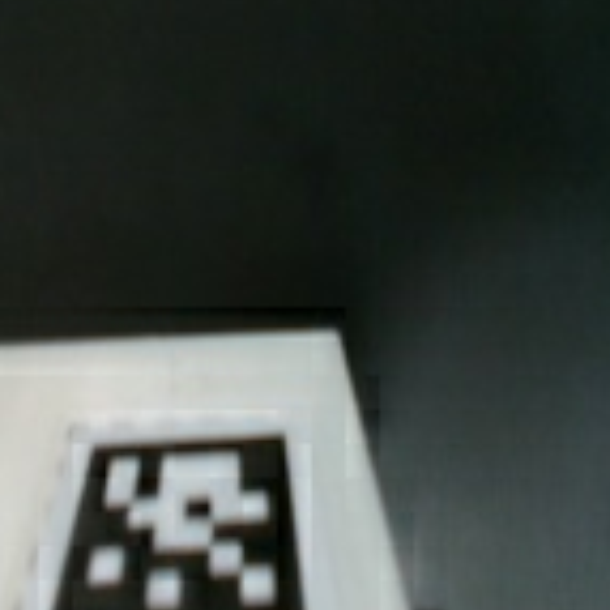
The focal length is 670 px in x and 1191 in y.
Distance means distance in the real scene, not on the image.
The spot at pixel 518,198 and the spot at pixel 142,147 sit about 5.4 centimetres from each other.
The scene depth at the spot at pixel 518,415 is 10.5 centimetres.
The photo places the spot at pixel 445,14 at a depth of 9.6 centimetres.
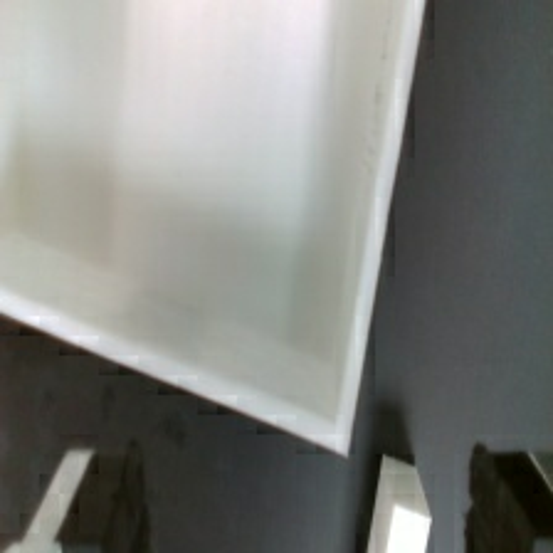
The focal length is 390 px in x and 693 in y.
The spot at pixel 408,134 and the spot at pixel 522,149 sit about 5.9 centimetres from each other.
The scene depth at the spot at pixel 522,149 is 20.6 centimetres.
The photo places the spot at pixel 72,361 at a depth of 23.9 centimetres.
